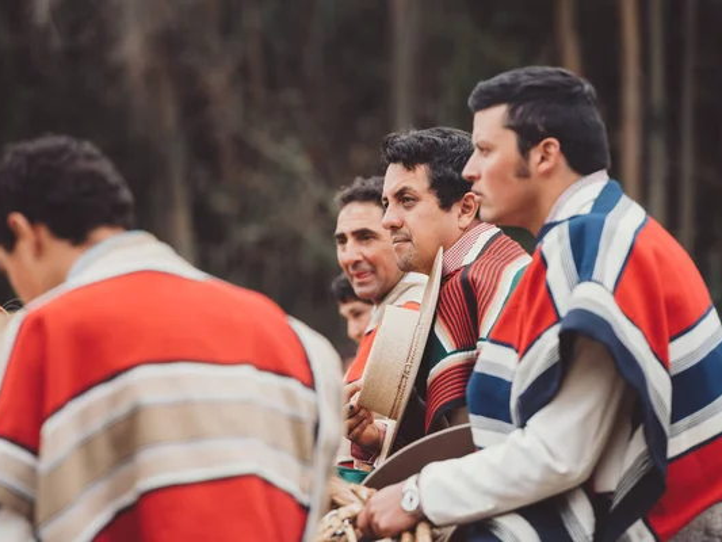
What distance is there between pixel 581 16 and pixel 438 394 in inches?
571

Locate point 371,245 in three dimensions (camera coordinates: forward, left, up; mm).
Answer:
(4825, -39, 90)

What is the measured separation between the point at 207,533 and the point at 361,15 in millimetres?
19499

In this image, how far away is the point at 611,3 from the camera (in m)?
17.4

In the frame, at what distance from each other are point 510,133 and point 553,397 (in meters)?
0.62

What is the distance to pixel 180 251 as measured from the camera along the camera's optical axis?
19570 mm

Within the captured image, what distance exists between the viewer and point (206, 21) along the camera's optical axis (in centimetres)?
2113

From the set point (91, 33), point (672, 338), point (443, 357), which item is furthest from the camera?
point (91, 33)

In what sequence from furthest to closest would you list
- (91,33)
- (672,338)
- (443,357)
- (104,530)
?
(91,33) → (443,357) → (672,338) → (104,530)

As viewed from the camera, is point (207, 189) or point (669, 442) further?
point (207, 189)

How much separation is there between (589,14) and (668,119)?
1.70 metres

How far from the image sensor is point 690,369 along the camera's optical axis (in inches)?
116

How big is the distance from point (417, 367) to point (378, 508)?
2.16ft

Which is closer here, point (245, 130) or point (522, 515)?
point (522, 515)

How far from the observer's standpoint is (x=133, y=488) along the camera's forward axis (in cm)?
250

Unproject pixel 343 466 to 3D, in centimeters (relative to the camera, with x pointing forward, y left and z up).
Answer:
(414, 5, -60)

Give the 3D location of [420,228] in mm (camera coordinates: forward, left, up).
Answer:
(3978, -176, 126)

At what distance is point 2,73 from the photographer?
1774cm

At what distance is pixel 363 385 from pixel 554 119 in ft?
3.41

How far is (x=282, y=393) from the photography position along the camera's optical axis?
2.67 metres

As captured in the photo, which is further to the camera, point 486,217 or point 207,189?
point 207,189

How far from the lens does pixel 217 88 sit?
2076cm

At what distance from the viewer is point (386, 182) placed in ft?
13.5
